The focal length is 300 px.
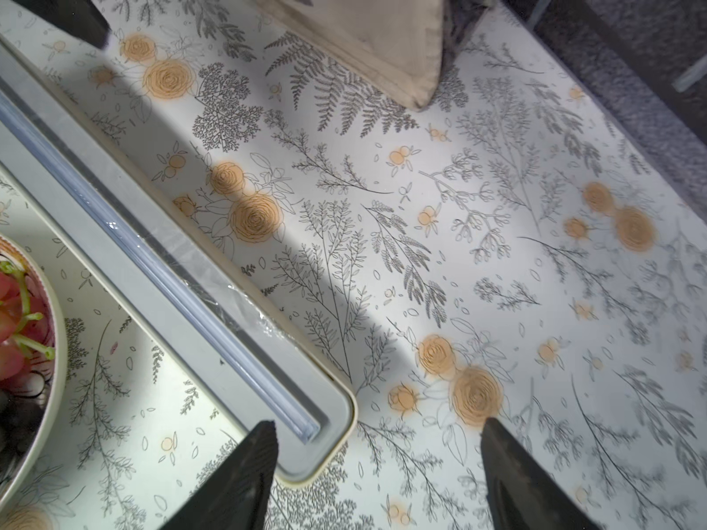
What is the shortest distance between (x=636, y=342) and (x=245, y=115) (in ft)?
1.255

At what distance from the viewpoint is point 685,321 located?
235mm

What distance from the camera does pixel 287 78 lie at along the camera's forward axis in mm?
284

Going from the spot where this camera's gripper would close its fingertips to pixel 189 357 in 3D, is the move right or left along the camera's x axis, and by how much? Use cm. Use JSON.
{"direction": "left", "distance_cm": 9.9}

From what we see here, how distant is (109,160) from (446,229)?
241mm

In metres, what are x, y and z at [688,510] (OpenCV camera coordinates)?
(0.251, 0.172, 0.202)

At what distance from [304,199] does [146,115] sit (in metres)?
0.156

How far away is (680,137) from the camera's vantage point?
26.6cm

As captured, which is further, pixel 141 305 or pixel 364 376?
pixel 364 376

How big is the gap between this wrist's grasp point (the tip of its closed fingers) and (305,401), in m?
0.079

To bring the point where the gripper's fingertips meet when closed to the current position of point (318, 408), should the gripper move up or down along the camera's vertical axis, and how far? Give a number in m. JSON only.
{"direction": "down", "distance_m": 0.022}

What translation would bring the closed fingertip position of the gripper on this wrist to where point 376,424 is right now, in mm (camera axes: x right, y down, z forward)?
(10, 58, 121)

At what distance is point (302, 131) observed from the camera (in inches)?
10.68

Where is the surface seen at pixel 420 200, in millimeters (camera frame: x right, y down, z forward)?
(60, -53, 257)

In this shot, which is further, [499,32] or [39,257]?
[499,32]

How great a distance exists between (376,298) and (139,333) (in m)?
0.175

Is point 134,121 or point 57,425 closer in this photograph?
point 57,425

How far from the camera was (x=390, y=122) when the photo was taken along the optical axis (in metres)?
0.276

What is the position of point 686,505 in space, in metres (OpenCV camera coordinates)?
(0.251, 0.169, 0.203)

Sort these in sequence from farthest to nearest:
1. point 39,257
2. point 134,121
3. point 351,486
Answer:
point 134,121 → point 39,257 → point 351,486

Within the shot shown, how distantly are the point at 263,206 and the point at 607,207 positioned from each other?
1.016 feet

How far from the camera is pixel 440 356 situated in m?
0.227

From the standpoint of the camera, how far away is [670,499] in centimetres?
20.4

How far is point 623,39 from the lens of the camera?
269 mm

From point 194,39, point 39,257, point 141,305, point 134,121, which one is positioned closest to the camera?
point 141,305

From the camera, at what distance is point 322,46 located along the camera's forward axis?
29.0 cm

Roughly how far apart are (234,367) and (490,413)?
7.27 inches
